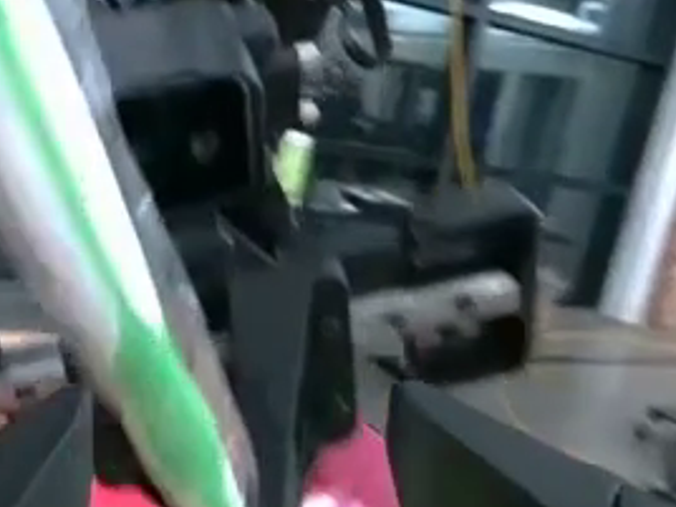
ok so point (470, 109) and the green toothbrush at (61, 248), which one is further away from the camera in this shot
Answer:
Point (470, 109)
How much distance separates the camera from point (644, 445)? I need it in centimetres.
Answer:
352.8 centimetres
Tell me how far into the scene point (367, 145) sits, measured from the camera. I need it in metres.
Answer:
4.315 metres
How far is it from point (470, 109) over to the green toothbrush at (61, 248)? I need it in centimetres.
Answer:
464.9 centimetres
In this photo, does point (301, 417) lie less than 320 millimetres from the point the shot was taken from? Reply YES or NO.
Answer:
YES
